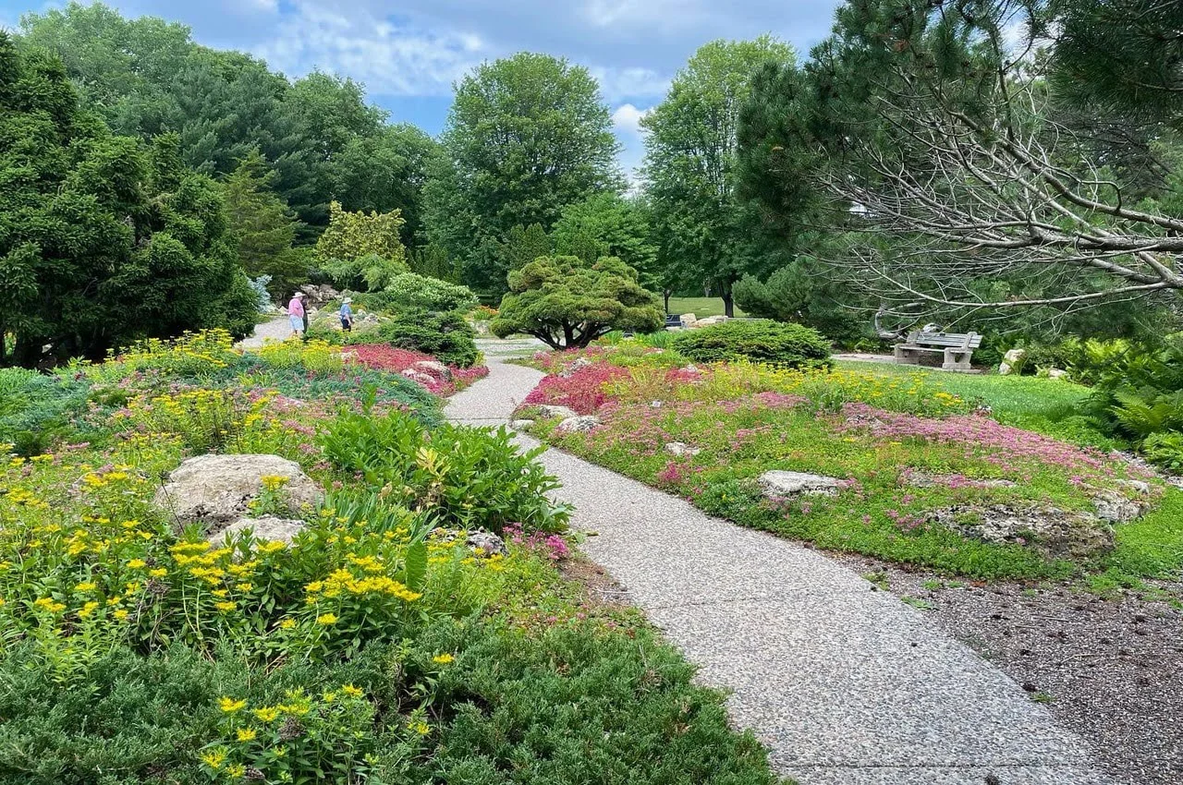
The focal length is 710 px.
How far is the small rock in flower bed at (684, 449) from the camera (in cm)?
785.7
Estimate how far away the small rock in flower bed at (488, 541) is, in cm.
476.6
